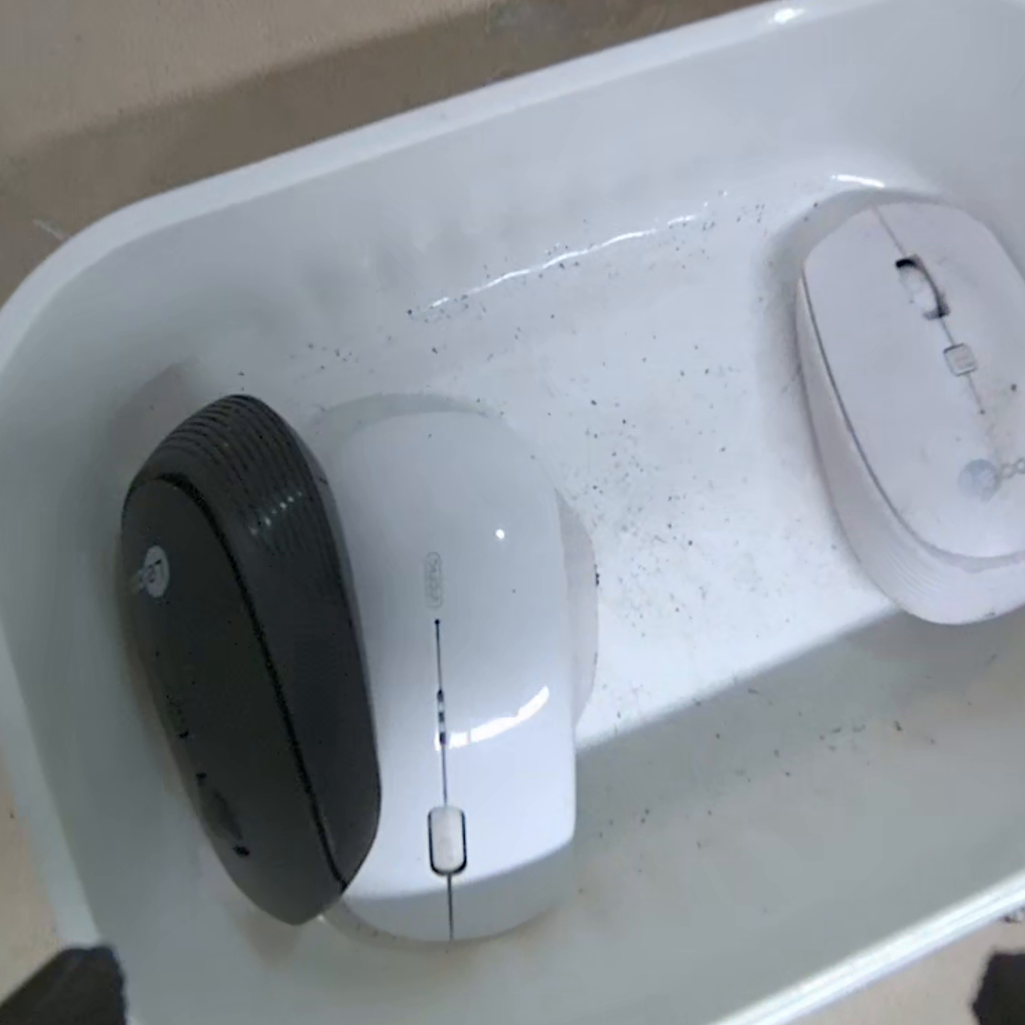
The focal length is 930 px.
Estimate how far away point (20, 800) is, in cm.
14.8
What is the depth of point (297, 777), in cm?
16.6
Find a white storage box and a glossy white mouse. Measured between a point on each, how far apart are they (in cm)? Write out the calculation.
White storage box: at (846, 775), depth ≈ 22.8 cm
Glossy white mouse: at (938, 384), depth ≈ 21.5 cm
Gap across the image ≈ 9.1 cm
Depth gap = 22.8 − 21.5 = 1.3 cm
Total distance = √(gap across the image² + depth gap²) = √(9.1² + 1.3²) = 9.2 cm
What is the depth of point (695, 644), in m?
0.227
